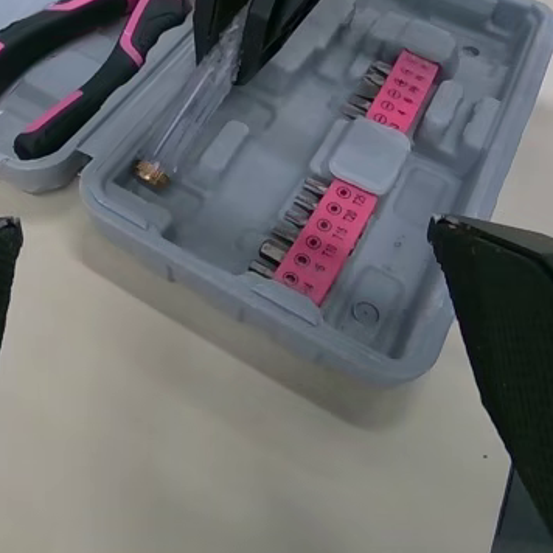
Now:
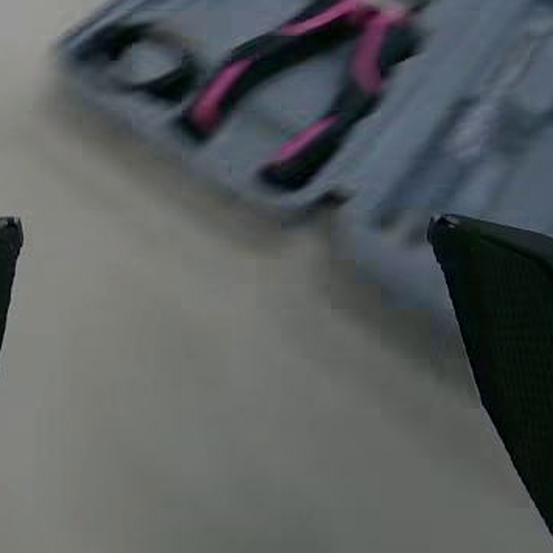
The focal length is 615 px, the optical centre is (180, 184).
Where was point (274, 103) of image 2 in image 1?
[44, 78]
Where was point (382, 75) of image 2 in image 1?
[151, 44]
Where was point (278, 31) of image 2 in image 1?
[49, 9]
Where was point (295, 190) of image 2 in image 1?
[47, 157]
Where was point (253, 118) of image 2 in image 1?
[23, 94]
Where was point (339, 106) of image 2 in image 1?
[99, 76]
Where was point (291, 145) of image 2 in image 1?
[45, 115]
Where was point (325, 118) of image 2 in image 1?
[82, 88]
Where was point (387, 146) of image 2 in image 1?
[137, 110]
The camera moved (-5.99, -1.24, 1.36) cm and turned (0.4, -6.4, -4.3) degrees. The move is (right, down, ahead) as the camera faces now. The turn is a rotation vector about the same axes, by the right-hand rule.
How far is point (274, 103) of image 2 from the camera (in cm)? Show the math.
In image 1: (44, 78)
Lens distortion: small
Corrected for the turn = (44, 78) rotated by (-0.4, 6.4, 4.3) degrees = (123, 77)
Shift in x = 123 − 274 = -151 px
Pixels from centre = 123 − 180 = -57 px
Depth = (focal length × move right − pixels from centre × move ahead) / shift = (615 × (-5.99) − (-57) × 1.36) / (-151) = (-3683.85 − (-77.52)) / (-151) = -3606.33 / (-151) = 23.9 cm
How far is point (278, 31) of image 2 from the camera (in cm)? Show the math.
In image 1: (49, 9)
Lens distortion: small
Corrected for the turn = (49, 9) rotated by (-0.4, 6.4, 4.3) degrees = (133, 10)
Shift in x = 133 − 278 = -145 px
Pixels from centre = 133 − 180 = -47 px
Depth = (focal length × move right − pixels from centre × move ahead) / shift = (615 × (-5.99) − (-47) × 1.36) / (-145) = (-3683.85 − (-63.92)) / (-145) = -3619.93 / (-145) = 25.0 cm
